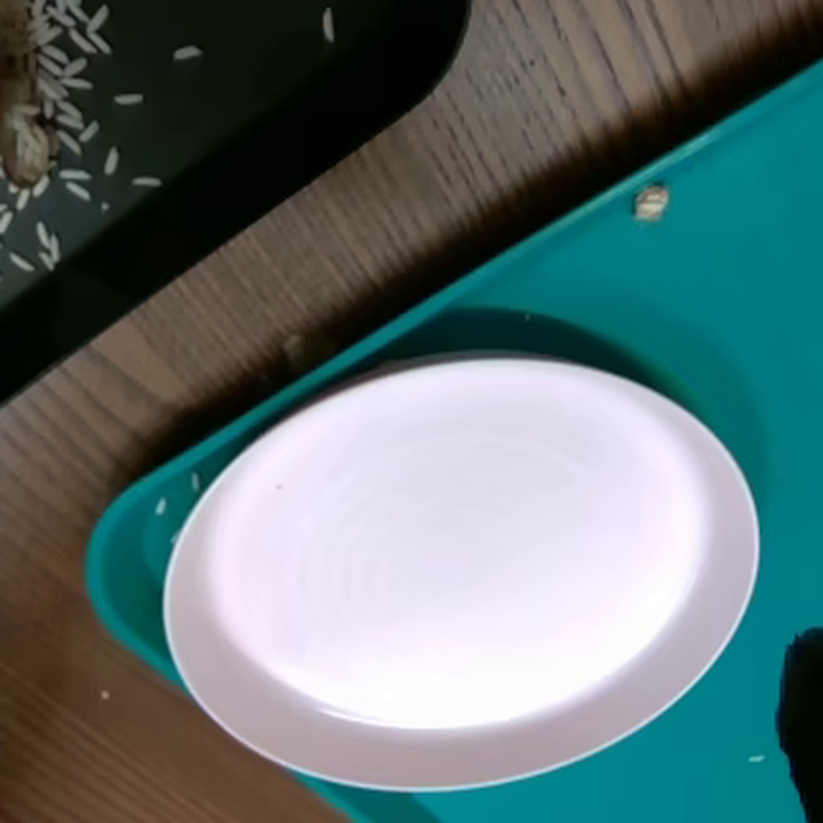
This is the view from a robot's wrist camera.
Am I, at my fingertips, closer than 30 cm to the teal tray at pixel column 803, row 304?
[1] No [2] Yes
2
